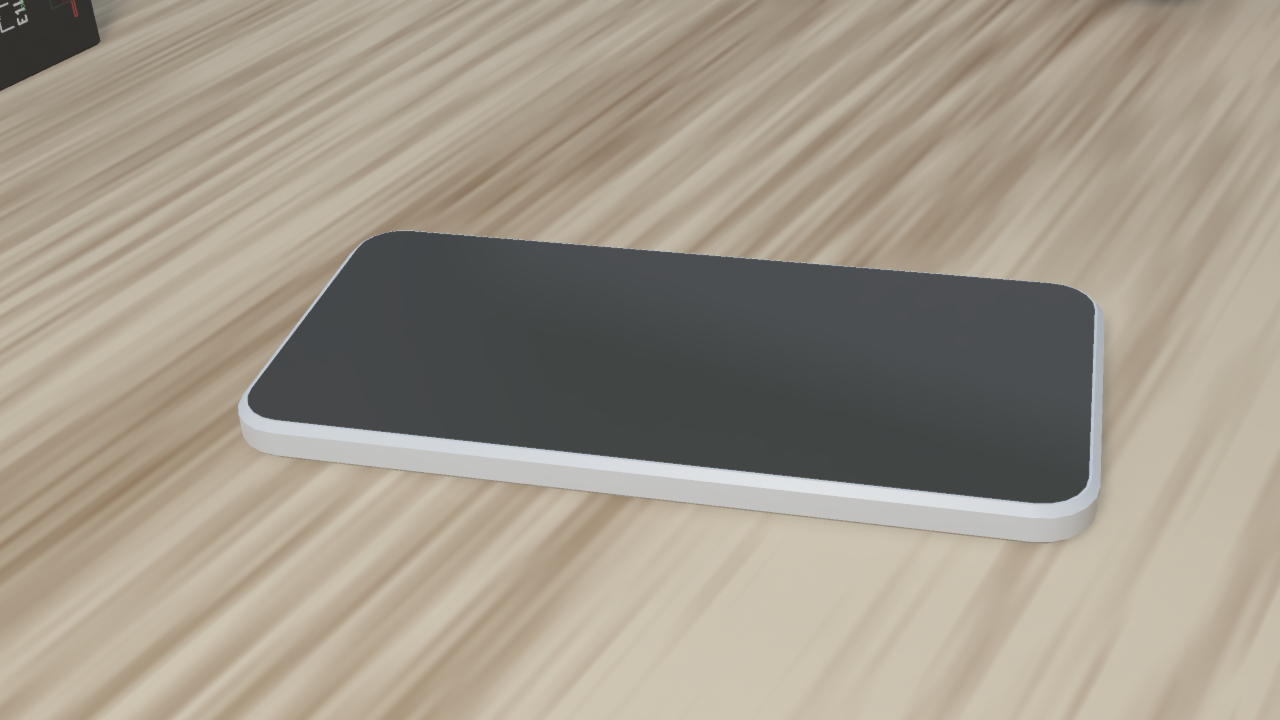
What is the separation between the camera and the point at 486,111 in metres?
0.435

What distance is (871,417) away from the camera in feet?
0.986

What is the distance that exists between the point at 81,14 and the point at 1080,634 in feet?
1.114

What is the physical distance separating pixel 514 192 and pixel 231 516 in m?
0.127

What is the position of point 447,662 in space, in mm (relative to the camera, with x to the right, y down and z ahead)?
(-30, 47, 265)

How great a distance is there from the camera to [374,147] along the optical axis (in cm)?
42.0

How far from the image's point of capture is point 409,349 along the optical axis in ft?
1.070

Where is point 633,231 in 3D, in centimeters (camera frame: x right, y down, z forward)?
(-0.1, -2.9, 37.9)

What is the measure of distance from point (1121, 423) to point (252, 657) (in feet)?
0.522

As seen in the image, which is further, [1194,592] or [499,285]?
[499,285]

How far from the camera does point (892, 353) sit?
1.042 feet

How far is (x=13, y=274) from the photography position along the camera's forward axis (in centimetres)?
37.4

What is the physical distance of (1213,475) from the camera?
0.296m

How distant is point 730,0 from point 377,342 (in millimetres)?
207

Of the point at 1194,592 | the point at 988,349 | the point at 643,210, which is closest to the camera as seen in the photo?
the point at 1194,592

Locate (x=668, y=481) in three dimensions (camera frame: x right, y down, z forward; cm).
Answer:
(0.5, 2.1, 29.2)

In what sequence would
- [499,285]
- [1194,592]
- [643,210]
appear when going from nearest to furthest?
[1194,592], [499,285], [643,210]

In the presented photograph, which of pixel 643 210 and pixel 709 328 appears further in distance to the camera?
pixel 643 210

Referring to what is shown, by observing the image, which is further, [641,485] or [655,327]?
[655,327]

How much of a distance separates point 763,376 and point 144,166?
0.185m

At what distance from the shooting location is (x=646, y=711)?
0.833ft

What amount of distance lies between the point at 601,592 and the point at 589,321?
0.071 m

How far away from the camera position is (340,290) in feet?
1.135
